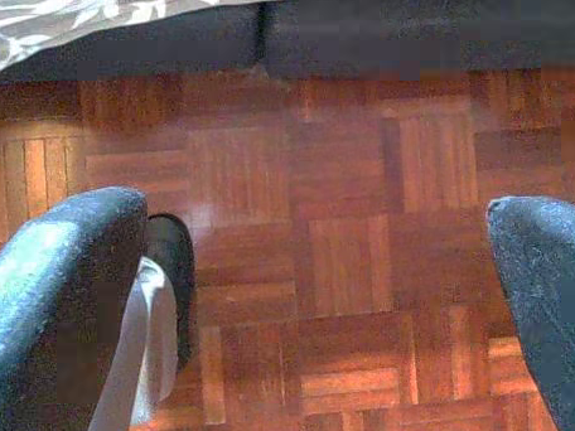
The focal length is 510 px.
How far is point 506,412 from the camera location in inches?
28.66

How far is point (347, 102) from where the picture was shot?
0.674 metres

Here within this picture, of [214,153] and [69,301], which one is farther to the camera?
[214,153]

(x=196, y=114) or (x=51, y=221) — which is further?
(x=196, y=114)

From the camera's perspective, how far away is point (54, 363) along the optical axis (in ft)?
0.220

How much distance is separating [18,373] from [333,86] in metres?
0.647

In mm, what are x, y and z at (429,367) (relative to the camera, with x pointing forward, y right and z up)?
(719, 199, -211)

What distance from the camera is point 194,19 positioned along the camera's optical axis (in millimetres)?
418

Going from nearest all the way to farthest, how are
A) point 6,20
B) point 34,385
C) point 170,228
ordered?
point 34,385 < point 6,20 < point 170,228

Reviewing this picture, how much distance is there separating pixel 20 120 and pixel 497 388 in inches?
29.18

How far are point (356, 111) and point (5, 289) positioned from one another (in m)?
0.643

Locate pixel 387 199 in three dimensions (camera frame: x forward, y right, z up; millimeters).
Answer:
(690, 137, 22)

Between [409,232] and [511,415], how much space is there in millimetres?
301

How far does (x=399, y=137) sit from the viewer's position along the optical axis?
681mm

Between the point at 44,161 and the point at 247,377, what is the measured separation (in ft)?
1.288

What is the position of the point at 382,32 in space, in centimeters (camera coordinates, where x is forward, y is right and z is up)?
(46.3, 9.0, 17.2)

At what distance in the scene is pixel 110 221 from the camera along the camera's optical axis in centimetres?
8.2

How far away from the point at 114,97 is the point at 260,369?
0.412 meters

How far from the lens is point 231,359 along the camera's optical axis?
70.1 centimetres

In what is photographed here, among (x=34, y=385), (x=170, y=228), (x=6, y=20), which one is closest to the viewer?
(x=34, y=385)

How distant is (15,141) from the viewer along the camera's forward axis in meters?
0.659

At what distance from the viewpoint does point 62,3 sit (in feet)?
1.062

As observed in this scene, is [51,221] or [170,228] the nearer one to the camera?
[51,221]
